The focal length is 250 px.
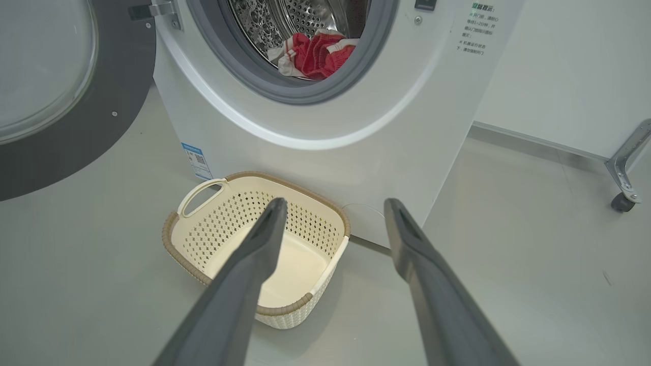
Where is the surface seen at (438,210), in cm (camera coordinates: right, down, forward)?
(29.2, 7.7, 63.7)

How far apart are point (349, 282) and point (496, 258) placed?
33.9cm

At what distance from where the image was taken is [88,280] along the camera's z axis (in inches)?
17.80

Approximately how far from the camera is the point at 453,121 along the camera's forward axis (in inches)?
11.98

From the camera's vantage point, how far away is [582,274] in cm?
52.5

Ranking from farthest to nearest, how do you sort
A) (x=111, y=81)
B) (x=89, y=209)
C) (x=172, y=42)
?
(x=89, y=209), (x=172, y=42), (x=111, y=81)

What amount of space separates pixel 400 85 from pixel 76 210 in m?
0.749

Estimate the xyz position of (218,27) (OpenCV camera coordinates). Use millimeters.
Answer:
(-162, -238, 385)

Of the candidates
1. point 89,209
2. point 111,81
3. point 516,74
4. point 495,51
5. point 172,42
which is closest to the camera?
point 495,51

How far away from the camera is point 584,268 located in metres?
0.534

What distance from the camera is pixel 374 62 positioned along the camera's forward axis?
0.315 metres

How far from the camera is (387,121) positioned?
339mm

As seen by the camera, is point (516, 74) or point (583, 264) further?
point (516, 74)

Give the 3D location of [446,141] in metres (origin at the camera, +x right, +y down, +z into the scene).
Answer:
(0.159, -0.051, 0.323)

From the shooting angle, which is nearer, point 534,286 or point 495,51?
point 495,51

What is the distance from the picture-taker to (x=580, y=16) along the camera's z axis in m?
0.570

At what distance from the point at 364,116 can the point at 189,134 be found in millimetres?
385

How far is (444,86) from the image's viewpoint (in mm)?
284

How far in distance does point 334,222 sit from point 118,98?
385 mm

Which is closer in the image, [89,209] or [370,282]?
[370,282]

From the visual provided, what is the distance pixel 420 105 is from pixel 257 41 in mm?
327

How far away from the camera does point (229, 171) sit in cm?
56.2

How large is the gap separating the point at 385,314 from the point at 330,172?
0.895ft
